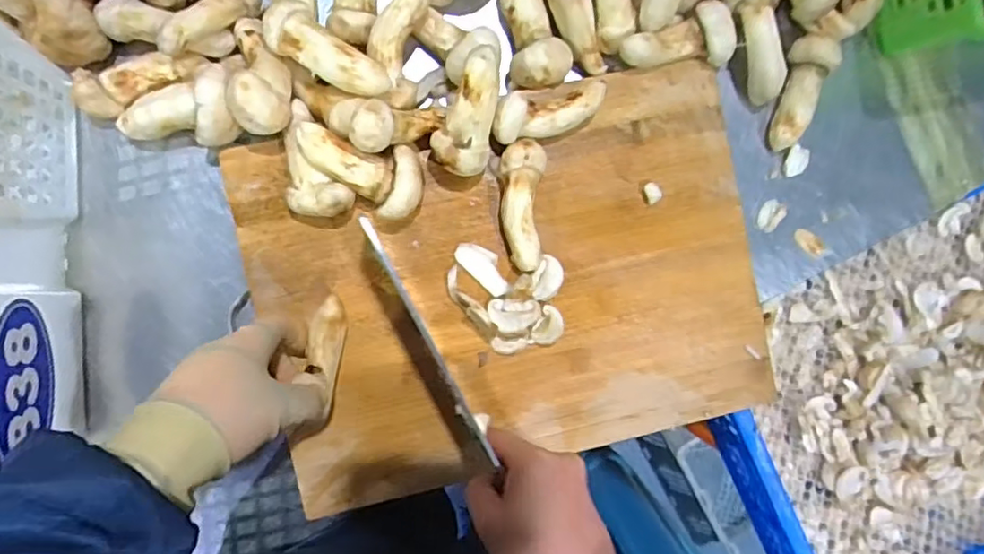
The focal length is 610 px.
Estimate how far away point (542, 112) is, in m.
0.428
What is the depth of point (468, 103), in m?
0.411
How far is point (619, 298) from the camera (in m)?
0.454
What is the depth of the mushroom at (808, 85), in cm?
48.1
